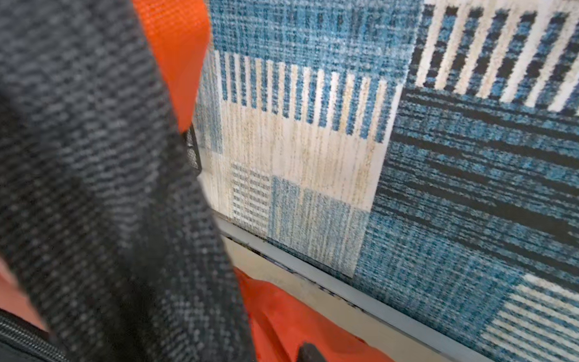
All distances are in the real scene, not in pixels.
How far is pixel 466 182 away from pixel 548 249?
0.081 m

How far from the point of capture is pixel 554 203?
0.312 m

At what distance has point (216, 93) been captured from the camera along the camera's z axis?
0.421 meters

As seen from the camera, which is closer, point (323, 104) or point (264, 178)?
point (323, 104)

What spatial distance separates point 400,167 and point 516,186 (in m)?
0.088

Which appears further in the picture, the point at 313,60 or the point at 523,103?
the point at 313,60

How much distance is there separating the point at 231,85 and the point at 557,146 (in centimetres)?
30.6

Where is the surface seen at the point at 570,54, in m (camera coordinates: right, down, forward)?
(0.179, -0.077, 0.259)

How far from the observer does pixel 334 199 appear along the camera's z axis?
0.418m

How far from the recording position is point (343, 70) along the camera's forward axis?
33.3 cm

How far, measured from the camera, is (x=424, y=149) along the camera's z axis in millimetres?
339

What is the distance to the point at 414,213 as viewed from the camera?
0.377m

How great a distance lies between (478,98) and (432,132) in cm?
4.2

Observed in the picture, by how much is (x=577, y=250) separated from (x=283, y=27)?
30.9 cm

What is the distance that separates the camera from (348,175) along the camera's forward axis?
392 mm

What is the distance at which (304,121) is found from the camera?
0.382m

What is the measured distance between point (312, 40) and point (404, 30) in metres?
0.081

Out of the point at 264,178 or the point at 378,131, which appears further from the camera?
the point at 264,178

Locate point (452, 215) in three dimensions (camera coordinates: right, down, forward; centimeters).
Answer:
(15.3, 3.2, 35.8)

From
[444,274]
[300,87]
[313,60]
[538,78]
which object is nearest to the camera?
[538,78]

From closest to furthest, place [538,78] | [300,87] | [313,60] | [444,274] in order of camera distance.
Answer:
[538,78] < [313,60] < [300,87] < [444,274]

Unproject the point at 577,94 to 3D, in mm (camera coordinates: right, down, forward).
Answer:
(190, -55, 269)

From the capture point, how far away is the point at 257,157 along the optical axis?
0.445 metres
